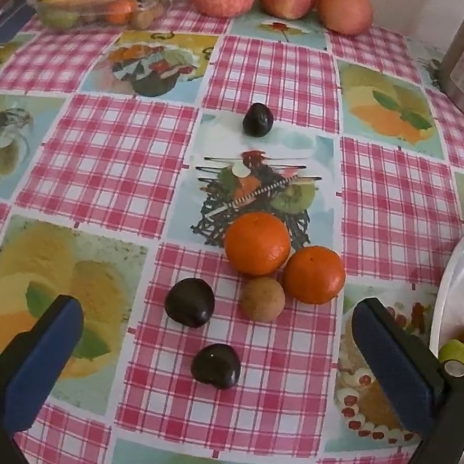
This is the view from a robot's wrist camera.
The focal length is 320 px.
Query: From the camera's viewpoint, would 'go right of the green fruit at <453, 349>' be a good hint for finding the small tan fruit at <263, 296>?
Result: No
Query: If you cut the photo vertically between the dark fruit at <189, 301> and the small tan fruit at <263, 296>, would the small tan fruit at <263, 296> be on the right-hand piece?
Result: Yes
Query: Dragging a cursor across the photo from the right edge to the left edge, which would it pass first, the dark fruit at <189, 301> or the green fruit at <453, 349>?
Result: The green fruit
